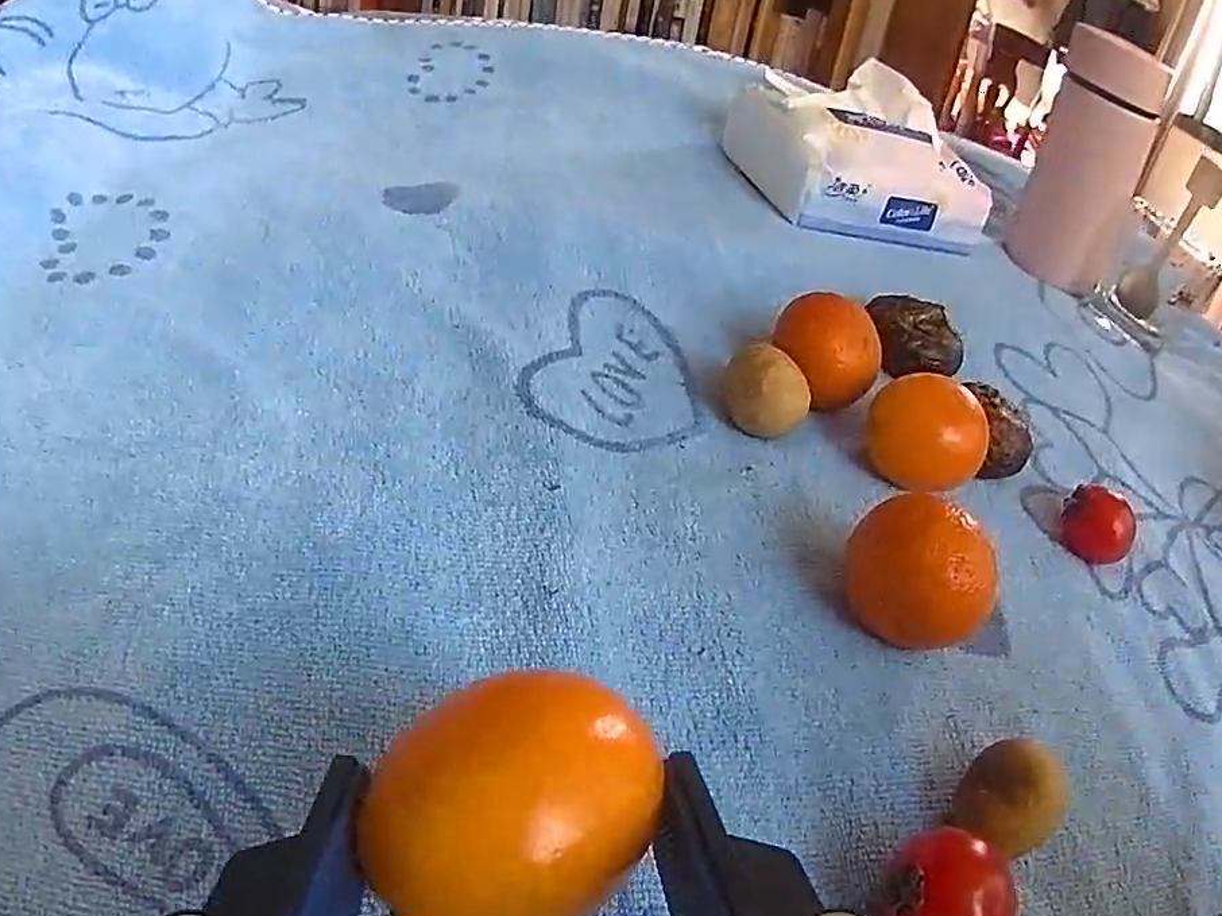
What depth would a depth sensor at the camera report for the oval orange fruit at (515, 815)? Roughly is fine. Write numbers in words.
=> Four inches
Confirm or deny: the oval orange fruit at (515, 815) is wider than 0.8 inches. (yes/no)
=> Yes
